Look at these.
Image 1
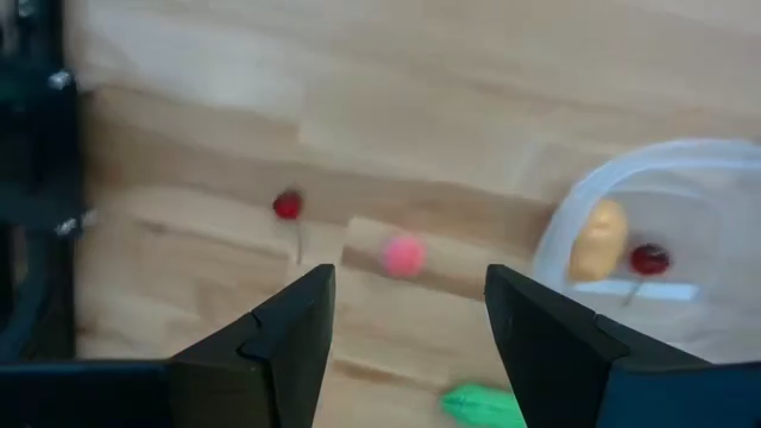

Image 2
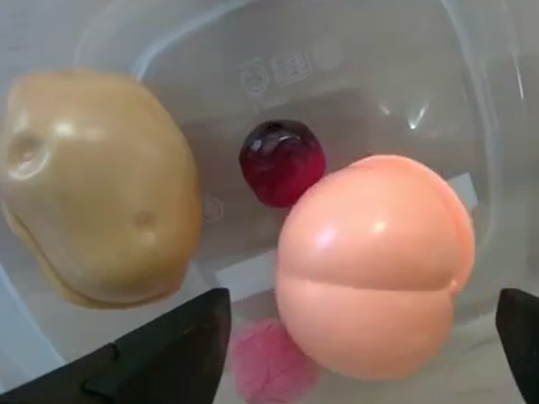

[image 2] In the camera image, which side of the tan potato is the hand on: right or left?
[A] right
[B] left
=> [A]
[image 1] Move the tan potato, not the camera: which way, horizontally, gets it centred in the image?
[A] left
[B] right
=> [A]
